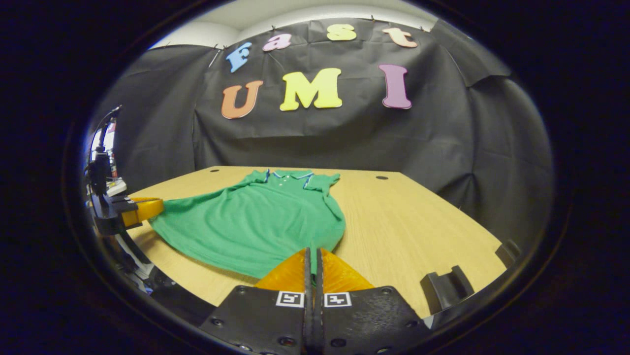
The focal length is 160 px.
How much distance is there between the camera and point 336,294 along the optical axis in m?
0.064

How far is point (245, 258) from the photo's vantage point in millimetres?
176

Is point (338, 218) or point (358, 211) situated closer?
point (338, 218)

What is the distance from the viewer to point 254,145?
842 mm

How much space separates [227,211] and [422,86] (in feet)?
3.298

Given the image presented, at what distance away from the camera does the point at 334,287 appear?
0.252ft

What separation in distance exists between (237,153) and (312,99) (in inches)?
22.49

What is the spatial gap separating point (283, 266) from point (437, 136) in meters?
0.865

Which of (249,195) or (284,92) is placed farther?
(284,92)

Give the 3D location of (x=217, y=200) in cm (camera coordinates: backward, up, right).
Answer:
(-34.2, -5.4, -25.3)

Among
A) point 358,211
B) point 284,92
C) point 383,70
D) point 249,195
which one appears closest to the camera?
point 358,211

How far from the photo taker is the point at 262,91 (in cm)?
77.4

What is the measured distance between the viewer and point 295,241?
0.225 meters

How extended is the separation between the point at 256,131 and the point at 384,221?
0.831 m

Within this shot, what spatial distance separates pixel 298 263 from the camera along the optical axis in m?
0.109

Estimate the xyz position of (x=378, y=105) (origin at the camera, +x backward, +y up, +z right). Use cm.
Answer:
(-63.6, 41.9, 29.9)

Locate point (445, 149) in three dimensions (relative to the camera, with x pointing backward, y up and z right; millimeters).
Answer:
(-581, 190, 653)

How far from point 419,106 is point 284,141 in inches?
29.41

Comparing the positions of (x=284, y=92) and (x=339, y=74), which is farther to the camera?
(x=284, y=92)

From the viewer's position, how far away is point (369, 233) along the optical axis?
0.830 feet

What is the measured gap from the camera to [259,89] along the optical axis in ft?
2.539

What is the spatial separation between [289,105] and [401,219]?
2.644 feet

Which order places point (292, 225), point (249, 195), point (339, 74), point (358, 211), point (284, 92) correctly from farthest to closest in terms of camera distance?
point (284, 92) → point (339, 74) → point (249, 195) → point (358, 211) → point (292, 225)
